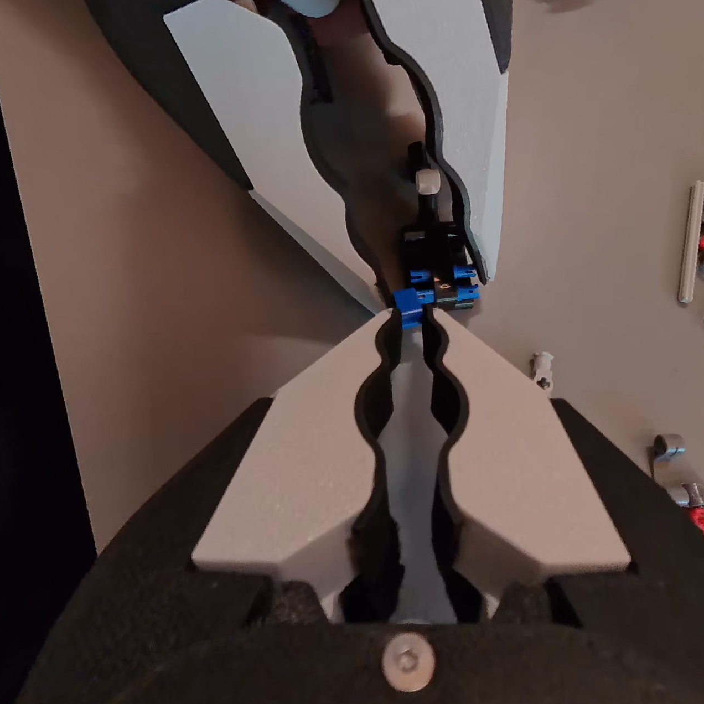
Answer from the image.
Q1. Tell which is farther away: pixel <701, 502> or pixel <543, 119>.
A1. Pixel <543, 119>

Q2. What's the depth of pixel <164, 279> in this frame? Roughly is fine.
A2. 18 cm

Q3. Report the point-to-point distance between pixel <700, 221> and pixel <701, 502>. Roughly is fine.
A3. 11 cm

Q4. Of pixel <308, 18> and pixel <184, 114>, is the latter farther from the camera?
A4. No

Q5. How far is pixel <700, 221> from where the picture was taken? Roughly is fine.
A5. 16 cm

